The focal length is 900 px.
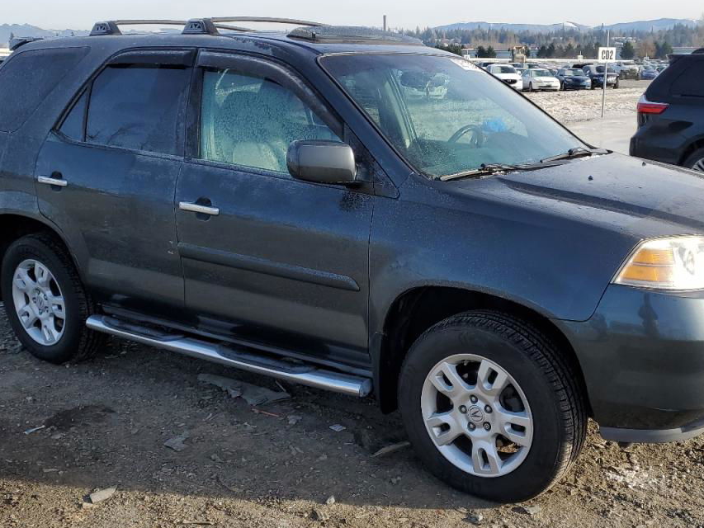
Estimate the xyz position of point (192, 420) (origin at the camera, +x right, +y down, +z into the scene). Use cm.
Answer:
(-83, 82, 474)

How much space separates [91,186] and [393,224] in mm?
1970

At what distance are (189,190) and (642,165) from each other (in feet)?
7.63

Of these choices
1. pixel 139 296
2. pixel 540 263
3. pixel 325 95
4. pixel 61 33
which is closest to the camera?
pixel 540 263

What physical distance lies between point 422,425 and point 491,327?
587mm

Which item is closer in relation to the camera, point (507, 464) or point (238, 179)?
point (507, 464)

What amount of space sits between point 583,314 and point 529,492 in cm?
81

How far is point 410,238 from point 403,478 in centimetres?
109

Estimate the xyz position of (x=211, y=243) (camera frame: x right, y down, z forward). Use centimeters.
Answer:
(-69, -10, 449)

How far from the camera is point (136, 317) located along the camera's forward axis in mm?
5099

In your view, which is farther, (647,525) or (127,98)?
(127,98)

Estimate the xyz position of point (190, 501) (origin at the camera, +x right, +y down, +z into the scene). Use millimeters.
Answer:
(-690, 1014, 3872)

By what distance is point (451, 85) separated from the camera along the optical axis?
187 inches

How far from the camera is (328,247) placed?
13.3 feet

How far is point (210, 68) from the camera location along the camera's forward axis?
4685 millimetres

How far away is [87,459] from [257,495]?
3.07 feet

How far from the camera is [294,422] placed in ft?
15.3

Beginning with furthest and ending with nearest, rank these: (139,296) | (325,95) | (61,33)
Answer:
(61,33) > (139,296) > (325,95)

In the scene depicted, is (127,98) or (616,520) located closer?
(616,520)

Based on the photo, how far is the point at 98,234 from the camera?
5.03 metres

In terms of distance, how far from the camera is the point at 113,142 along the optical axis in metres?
5.02

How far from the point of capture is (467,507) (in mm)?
3735

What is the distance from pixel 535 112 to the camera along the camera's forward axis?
5.10m
